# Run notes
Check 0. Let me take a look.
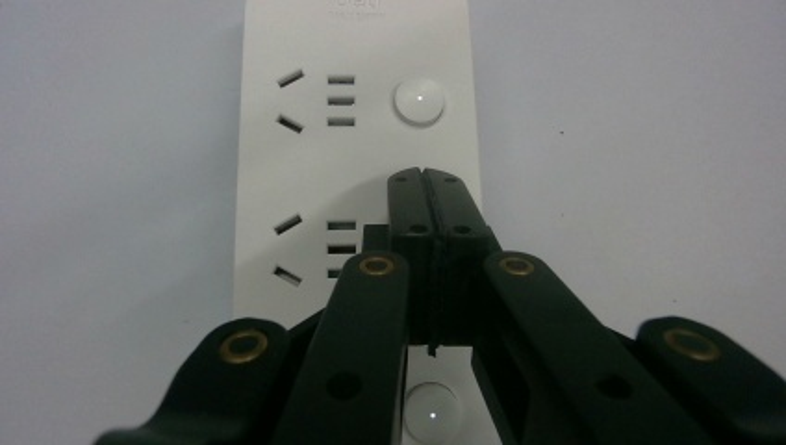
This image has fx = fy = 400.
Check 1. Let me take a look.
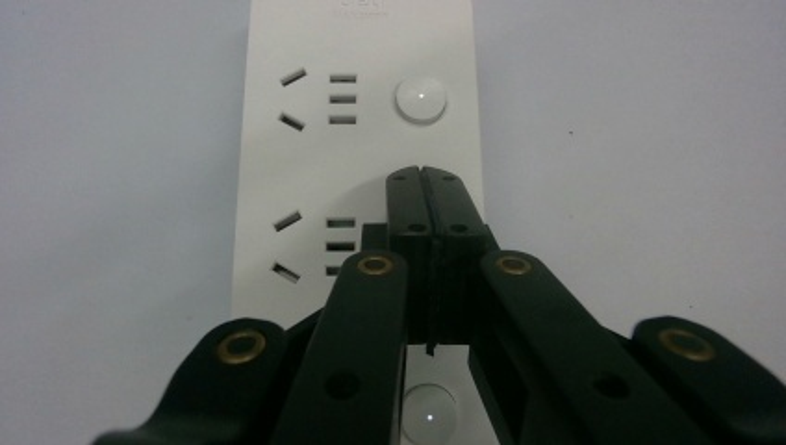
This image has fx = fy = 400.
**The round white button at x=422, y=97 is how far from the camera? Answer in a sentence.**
It's roughly 4 in from the lens.

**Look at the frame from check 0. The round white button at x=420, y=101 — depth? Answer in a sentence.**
I'd estimate 4 in.

